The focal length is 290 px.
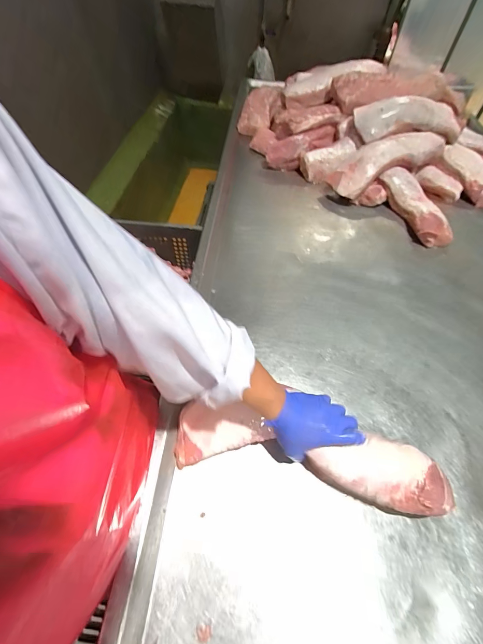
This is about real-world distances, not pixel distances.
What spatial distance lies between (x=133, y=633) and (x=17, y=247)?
0.477 metres

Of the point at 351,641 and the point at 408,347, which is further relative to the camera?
the point at 408,347

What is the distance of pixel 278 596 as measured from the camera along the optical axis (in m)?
0.413

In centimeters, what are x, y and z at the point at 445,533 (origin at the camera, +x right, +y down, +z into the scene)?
(32.1, 33.2, 46.0)

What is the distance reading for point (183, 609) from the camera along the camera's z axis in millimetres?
393

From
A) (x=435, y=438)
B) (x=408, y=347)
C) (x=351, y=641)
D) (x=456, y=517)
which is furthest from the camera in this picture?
(x=408, y=347)

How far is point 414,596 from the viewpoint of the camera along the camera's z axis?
417 mm

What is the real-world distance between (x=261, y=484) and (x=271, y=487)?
0.018 meters

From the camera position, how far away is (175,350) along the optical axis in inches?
12.10

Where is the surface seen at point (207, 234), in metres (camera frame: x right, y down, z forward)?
(-0.096, -0.247, 0.829)

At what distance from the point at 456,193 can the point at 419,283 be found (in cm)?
50.4

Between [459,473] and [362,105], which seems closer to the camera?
[459,473]

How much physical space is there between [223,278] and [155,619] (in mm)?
625

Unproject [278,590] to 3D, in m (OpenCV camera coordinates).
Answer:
(0.052, 0.382, 0.417)

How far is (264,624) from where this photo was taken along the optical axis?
0.391m

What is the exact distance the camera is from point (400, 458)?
473 mm

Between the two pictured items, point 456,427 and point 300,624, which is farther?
point 456,427

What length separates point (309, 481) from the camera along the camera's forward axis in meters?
0.499

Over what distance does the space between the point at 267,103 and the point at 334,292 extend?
0.935 metres

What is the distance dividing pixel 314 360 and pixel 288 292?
0.195 m

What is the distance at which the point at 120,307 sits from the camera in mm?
254

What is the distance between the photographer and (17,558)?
0.661 ft

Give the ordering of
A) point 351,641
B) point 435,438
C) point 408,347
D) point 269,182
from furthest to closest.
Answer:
point 269,182
point 408,347
point 435,438
point 351,641
